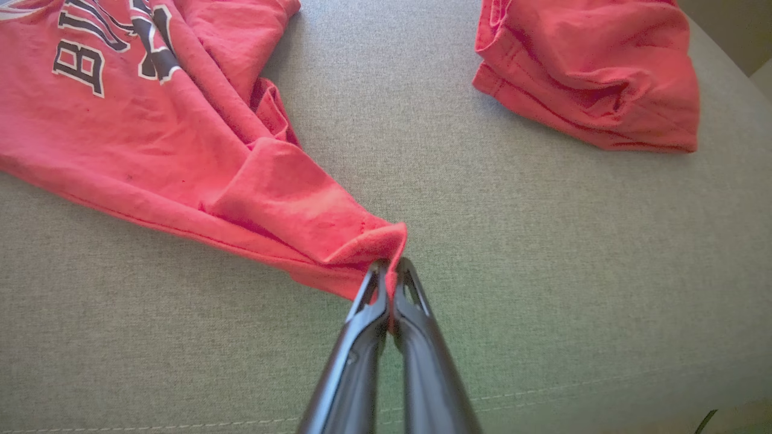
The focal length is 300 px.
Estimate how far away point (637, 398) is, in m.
0.158
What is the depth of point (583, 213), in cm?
18.4
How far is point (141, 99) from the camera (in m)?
0.179
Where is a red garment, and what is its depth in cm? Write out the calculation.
Location: (585, 68)
Opposite edges: (476, 76), (695, 76)
Span in the image = 695 - 476 = 219 px
Physical span ~ 13.8 cm
Depth = focal length * physical span / span in the image = 300 * 13.8 / 219 = 18.9 cm
